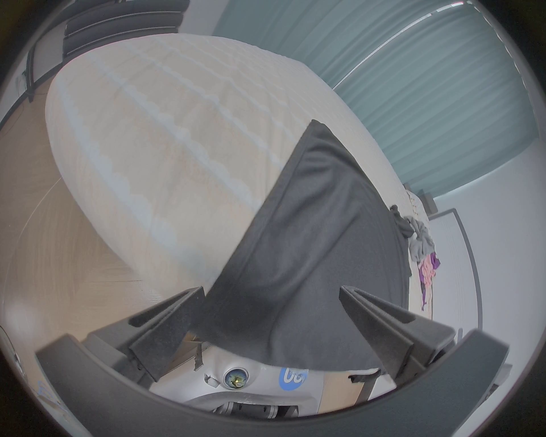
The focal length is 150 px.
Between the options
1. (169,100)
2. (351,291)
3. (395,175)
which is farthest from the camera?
(395,175)

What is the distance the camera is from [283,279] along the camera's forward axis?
0.13 metres

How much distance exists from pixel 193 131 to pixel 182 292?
151mm

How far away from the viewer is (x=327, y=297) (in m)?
0.16

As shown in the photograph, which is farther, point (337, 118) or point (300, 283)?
point (337, 118)

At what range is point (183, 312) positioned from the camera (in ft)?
0.22

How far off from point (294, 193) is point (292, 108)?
9.06 inches

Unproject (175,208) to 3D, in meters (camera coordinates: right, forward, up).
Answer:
(-0.078, 0.105, 0.008)

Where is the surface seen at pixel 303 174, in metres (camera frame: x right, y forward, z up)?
(0.044, 0.199, 0.061)

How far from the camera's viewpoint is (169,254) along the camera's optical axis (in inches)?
3.81

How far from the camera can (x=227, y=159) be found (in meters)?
0.14

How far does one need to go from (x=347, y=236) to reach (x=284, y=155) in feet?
0.51

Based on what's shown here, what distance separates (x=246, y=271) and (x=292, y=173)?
0.13 metres

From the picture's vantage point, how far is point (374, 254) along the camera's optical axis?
258 mm

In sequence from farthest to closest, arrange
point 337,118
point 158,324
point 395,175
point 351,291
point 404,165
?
point 404,165 > point 395,175 > point 337,118 > point 351,291 > point 158,324

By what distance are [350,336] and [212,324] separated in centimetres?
19.4

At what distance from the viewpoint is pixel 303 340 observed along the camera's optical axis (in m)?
0.13

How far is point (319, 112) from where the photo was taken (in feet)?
1.20

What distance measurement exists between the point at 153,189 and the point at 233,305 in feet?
0.38

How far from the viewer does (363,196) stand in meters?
0.30

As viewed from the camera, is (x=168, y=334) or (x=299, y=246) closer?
(x=168, y=334)

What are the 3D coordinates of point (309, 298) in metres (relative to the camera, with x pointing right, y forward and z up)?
(0.039, 0.143, -0.086)
